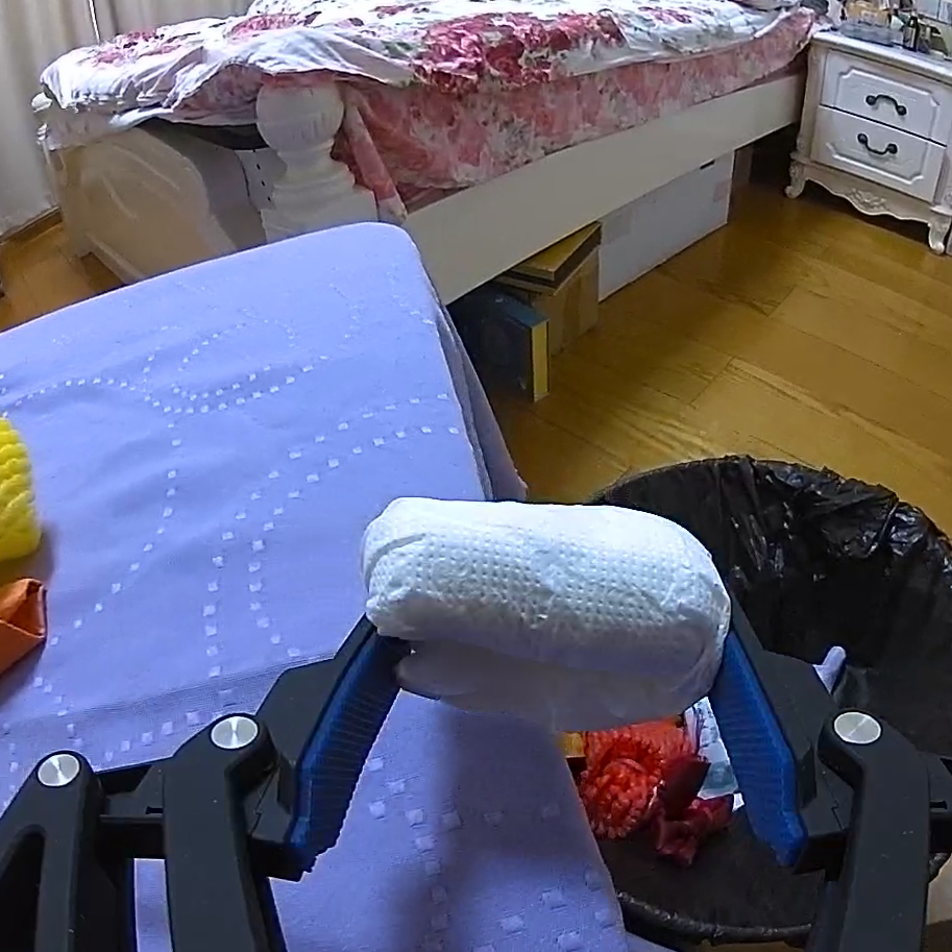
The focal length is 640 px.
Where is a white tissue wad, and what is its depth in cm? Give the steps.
Position in the image: (550, 614)
Endpoints: (367, 609), (728, 624)
Size in the image = sqrt((728 - 367)^2 + (624 - 609)^2) = 361 px
Actual size: about 5.6 cm
Depth = focal length * actual size / size in the image = 640 * 5.6 / 361 = 9.9 cm
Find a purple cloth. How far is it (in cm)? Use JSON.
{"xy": [219, 421], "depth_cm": 21.5}
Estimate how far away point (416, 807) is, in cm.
12.2
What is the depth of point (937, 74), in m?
1.273
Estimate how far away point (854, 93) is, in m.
1.468
